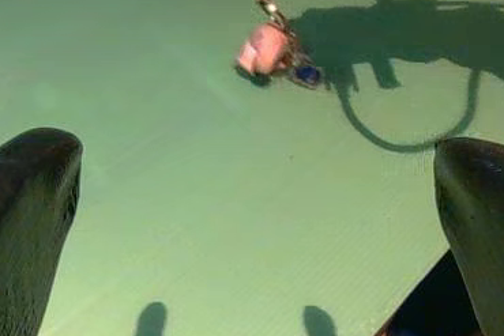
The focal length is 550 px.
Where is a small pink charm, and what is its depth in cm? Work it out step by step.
Location: (263, 52)
Endpoints: (249, 73), (279, 30)
Span in pixels = √((279 − 249)² + (73 − 30)²) = 52 px
Actual span ≈ 3.5 cm
Depth = focal length × actual span / span in pixels = 550 × 3.5 / 52 = 37.0 cm
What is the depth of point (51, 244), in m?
0.089
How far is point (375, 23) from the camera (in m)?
0.421
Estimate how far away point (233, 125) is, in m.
0.355
